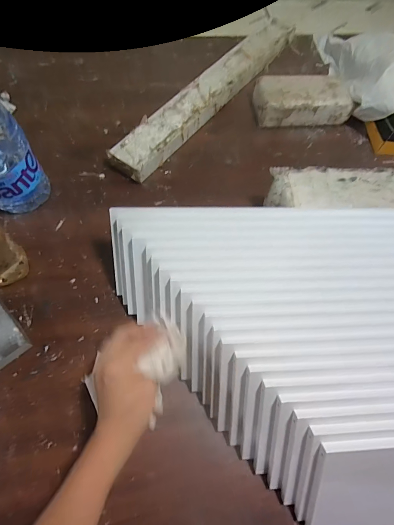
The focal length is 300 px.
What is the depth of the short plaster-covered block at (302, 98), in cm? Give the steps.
Edges: (251, 101), (352, 101)
True size ≈ 23.2 cm
Apparent size = 352 − 251 = 101 px
Depth = focal length × true size ÷ apparent size = 300 × 23.2 ÷ 101 = 68.9 cm
